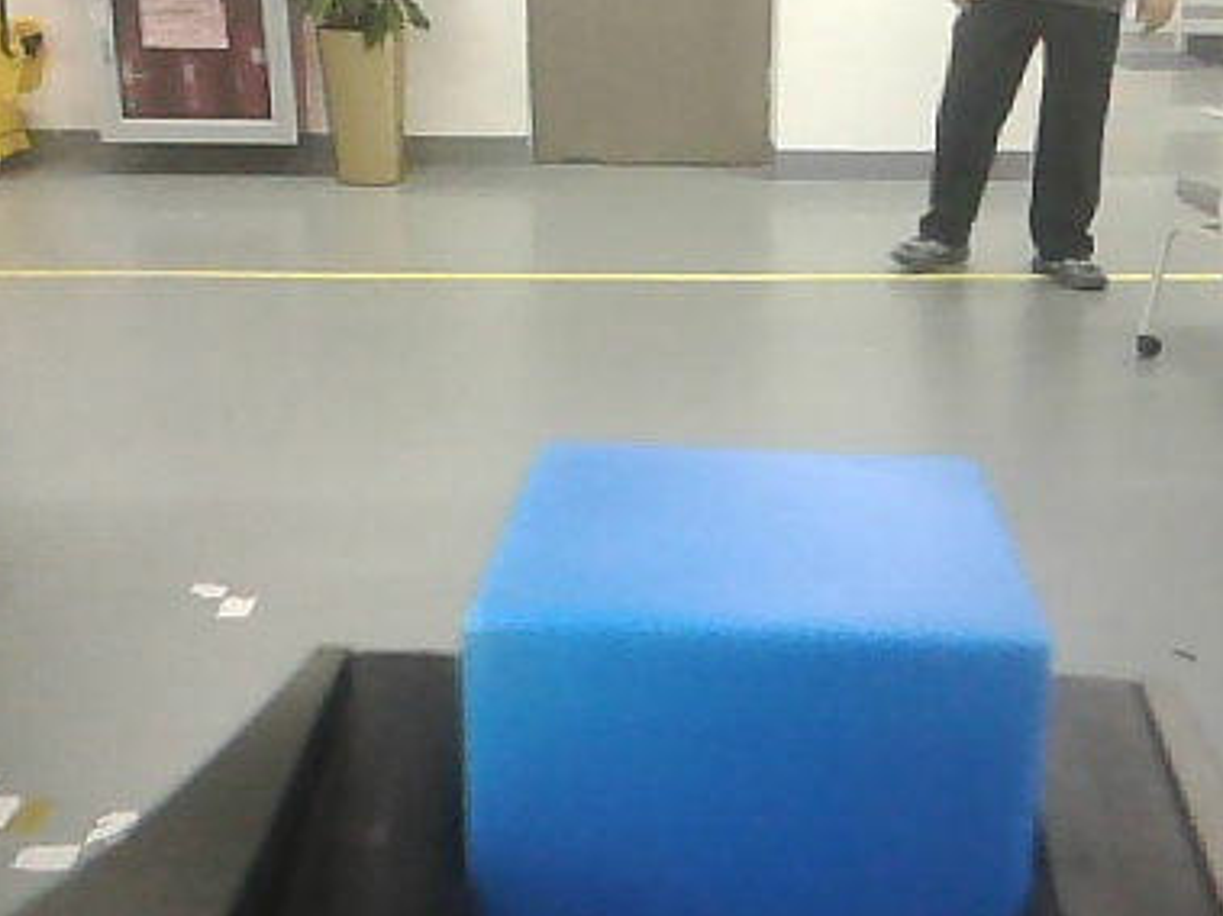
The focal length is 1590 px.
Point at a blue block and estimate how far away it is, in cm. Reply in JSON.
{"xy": [759, 669], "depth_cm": 8.7}
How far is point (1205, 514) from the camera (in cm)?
269.6
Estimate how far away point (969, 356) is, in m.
3.484
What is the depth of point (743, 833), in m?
0.091
